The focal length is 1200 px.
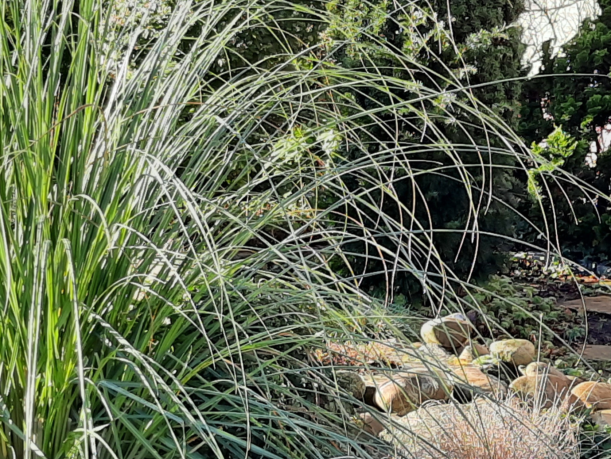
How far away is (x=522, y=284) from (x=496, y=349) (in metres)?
1.50

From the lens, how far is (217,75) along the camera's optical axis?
8.04 ft

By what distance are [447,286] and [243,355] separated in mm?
406

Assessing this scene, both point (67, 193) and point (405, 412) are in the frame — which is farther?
point (405, 412)

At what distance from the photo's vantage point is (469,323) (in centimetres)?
214

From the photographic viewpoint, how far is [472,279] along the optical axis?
15.3 feet

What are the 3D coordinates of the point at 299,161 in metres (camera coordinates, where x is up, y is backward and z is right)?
(0.14, -2.56, -0.01)

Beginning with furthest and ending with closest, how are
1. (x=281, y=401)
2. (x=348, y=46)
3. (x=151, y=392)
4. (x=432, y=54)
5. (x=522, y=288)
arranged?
(x=522, y=288) → (x=348, y=46) → (x=432, y=54) → (x=281, y=401) → (x=151, y=392)

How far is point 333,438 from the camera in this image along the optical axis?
204 cm

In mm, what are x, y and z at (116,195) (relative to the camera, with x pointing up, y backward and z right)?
(59, -2045, -323)

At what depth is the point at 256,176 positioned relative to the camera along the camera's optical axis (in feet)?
9.31

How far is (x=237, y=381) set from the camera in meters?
2.04

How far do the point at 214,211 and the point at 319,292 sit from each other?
0.90 ft

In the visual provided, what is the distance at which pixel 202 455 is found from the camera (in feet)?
7.20

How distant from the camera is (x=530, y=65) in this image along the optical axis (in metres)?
5.46

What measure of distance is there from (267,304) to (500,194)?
2.83m

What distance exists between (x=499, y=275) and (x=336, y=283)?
2.98m

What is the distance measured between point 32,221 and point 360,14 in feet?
8.44

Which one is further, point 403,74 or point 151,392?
point 403,74

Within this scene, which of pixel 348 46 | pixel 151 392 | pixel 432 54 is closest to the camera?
pixel 151 392

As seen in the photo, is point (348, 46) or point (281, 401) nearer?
point (281, 401)

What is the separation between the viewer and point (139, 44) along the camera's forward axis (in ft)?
13.7

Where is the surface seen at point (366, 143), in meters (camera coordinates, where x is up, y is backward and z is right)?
(0.32, -4.41, 0.23)
